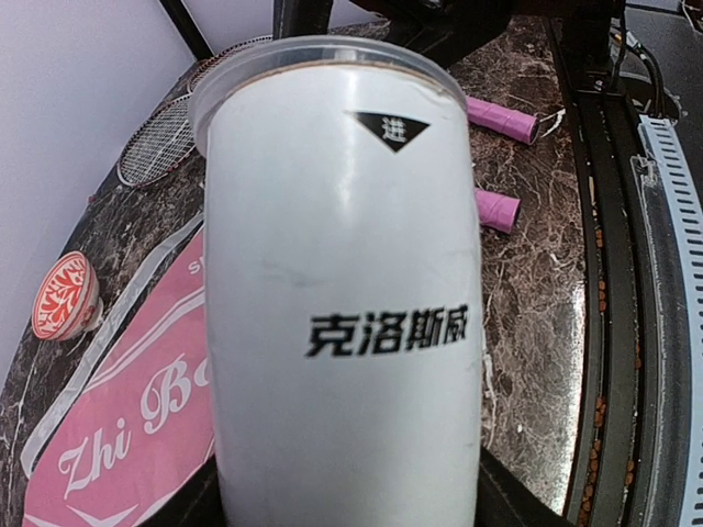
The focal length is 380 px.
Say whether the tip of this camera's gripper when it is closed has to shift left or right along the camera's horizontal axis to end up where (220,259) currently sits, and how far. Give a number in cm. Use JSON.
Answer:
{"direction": "left", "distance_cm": 2.1}

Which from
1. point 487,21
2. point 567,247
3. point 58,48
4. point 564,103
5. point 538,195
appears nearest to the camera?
point 487,21

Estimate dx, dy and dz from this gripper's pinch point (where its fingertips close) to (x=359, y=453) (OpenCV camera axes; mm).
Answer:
(0, -28, -45)

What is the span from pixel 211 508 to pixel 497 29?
14.7 cm

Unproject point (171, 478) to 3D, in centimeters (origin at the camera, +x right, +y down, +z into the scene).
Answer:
(-14.1, 17.7, 25.6)

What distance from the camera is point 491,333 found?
251 mm

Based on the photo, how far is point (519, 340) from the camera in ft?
0.79

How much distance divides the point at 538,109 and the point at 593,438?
0.32 metres

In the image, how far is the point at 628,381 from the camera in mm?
198

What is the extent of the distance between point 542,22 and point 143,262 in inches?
25.15

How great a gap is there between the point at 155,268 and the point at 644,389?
47.3cm

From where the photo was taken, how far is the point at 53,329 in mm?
360

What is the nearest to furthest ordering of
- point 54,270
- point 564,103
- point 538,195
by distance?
point 538,195
point 564,103
point 54,270

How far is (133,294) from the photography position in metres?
0.38

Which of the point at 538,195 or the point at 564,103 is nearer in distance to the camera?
the point at 538,195

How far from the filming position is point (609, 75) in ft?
1.08

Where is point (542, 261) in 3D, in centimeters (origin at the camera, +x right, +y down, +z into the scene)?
(15.5, -0.2, 26.4)

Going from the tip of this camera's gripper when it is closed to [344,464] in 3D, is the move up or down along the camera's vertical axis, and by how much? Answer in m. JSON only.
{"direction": "up", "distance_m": 0.026}

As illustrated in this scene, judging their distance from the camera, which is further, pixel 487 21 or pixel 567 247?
pixel 567 247

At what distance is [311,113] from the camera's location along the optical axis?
0.161 feet

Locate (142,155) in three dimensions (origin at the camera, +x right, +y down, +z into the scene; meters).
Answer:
(-0.335, -0.184, 0.554)

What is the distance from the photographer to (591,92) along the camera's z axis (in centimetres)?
32.7

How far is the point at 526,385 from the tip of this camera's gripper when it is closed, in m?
0.18

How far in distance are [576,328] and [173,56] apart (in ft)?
2.94

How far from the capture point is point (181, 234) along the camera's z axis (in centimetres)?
40.3

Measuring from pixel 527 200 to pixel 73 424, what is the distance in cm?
49.3

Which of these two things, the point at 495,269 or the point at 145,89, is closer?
the point at 495,269
